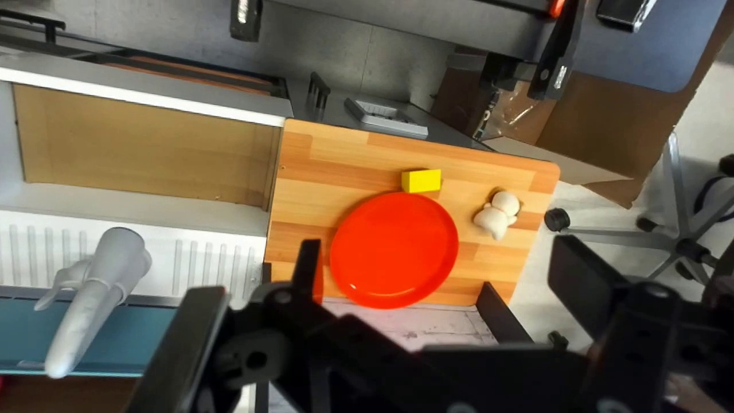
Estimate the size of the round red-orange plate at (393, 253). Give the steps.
Actual span ~ 18.4 cm
Edge pixels: (347, 296), (439, 205)
Span in the image = sqrt((439 - 347)**2 + (296 - 205)**2) = 129 px
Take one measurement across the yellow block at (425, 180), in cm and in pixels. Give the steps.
Actual span ~ 5.3 cm
Edge pixels: (401, 183), (440, 179)
Span in the image = sqrt((440 - 401)**2 + (183 - 179)**2) = 39 px
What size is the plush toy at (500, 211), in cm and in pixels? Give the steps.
Actual span ~ 6.3 cm
Edge pixels: (486, 230), (514, 195)
Span in the image = sqrt((514 - 486)**2 + (230 - 195)**2) = 45 px
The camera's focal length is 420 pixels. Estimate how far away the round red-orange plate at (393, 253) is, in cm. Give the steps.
Distance = focal length * actual span / span in the image = 420 * 18.4 / 129 = 59.9 cm
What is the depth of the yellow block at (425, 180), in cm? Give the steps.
Distance = focal length * actual span / span in the image = 420 * 5.3 / 39 = 57.1 cm
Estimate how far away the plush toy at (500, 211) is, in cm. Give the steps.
Distance = focal length * actual span / span in the image = 420 * 6.3 / 45 = 58.8 cm
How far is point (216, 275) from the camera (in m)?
0.576
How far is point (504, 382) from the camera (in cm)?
8.6
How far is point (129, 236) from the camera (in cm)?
52.0
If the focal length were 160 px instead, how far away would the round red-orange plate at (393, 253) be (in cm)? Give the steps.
Distance = focal length * actual span / span in the image = 160 * 18.4 / 129 = 22.8 cm
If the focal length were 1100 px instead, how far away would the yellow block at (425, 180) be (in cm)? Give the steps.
Distance = focal length * actual span / span in the image = 1100 * 5.3 / 39 = 149.5 cm
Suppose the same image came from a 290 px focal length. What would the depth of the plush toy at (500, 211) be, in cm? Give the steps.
Distance = focal length * actual span / span in the image = 290 * 6.3 / 45 = 40.6 cm
